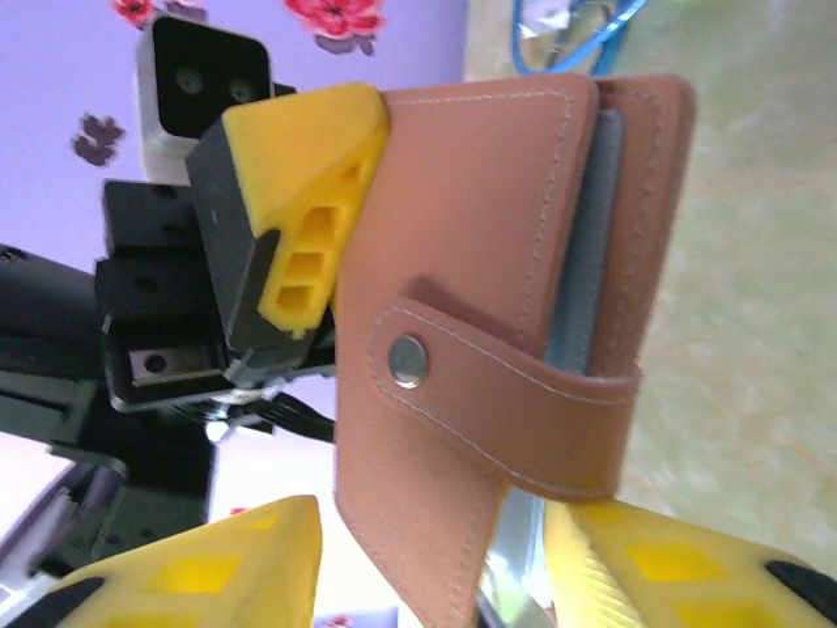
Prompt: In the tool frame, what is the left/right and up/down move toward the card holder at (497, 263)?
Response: Move 1 centimetre right and 4 centimetres up.

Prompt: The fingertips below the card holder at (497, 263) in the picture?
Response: Yes.

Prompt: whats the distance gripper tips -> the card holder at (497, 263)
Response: 5 centimetres from the fingertips.

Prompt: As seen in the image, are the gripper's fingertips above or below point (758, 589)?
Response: In the image, the gripper's fingertips are above point (758, 589).

